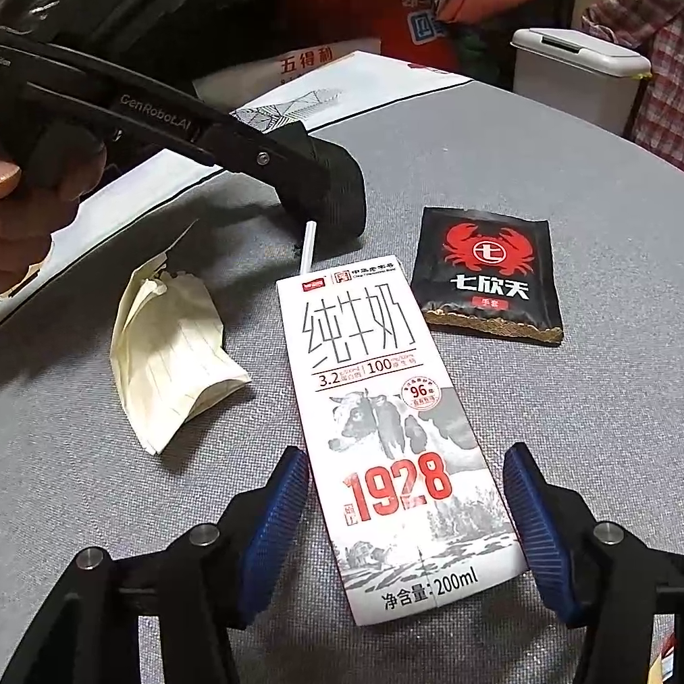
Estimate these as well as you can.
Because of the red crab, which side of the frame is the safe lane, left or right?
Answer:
Left
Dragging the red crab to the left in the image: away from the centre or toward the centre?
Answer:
Toward the centre
